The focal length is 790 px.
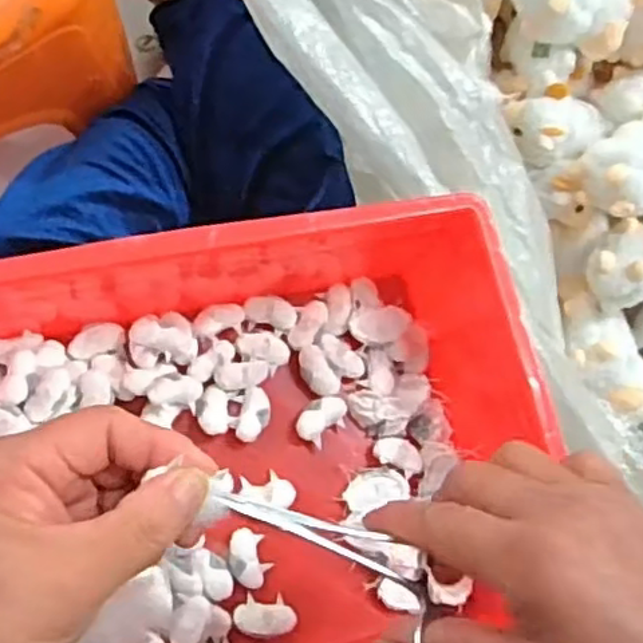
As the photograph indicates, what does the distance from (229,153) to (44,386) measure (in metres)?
0.268

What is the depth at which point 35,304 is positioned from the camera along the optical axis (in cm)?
43.3

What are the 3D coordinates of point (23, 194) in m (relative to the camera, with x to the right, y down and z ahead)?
(-0.198, -0.084, 0.511)

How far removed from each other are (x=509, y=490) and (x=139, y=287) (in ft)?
0.832

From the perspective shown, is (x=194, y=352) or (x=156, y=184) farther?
(x=156, y=184)

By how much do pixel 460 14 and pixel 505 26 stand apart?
13.1 cm

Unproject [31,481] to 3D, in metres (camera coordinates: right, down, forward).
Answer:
(-0.100, 0.055, 0.263)

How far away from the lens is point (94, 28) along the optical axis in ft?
1.817

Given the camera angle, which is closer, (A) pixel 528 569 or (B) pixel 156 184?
(A) pixel 528 569

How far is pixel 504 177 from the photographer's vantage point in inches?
25.46

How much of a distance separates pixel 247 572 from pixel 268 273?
177 millimetres

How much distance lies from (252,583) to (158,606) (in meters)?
0.055

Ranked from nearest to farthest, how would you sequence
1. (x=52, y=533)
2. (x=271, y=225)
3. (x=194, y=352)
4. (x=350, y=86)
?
(x=52, y=533) < (x=271, y=225) < (x=194, y=352) < (x=350, y=86)

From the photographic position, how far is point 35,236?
1.610 feet

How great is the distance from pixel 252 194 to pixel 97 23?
0.164 m

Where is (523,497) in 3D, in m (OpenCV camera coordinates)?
(0.073, 0.065, 0.294)

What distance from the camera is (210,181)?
61.5 centimetres

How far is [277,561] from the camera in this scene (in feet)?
1.473

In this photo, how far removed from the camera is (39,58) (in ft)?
1.721

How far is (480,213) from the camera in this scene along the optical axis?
0.437 m

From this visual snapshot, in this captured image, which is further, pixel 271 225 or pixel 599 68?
pixel 599 68

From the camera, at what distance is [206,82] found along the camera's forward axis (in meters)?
0.649

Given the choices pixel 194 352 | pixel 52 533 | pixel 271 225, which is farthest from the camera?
pixel 194 352
